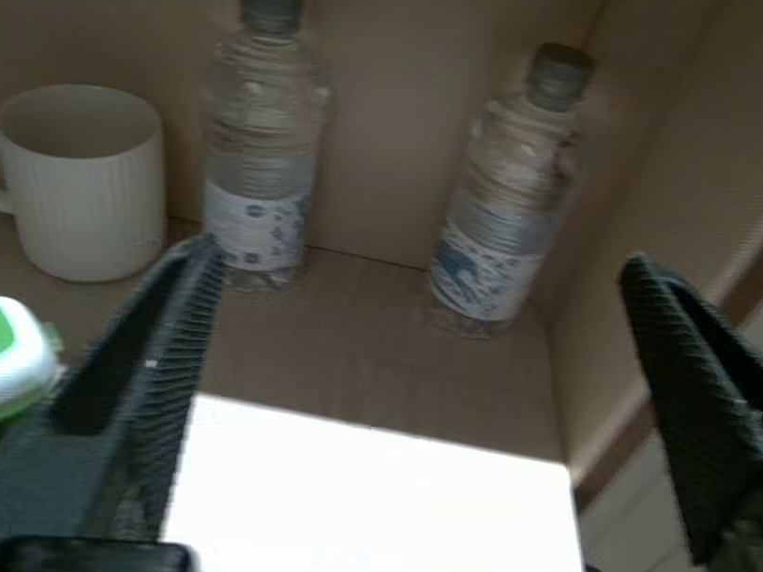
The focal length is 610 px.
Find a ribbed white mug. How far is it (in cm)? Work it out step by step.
Location: (73, 135)
Endpoints: (53, 85), (57, 276)
Apparent span = sqrt((57 - 53)**2 + (276 - 85)**2) = 191 px
Physical span ~ 12.7 cm
Distance = focal length * physical span / apparent span = 610 * 12.7 / 191 = 40.6 cm
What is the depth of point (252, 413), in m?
0.352
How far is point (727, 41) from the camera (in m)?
0.301
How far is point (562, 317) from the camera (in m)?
0.436
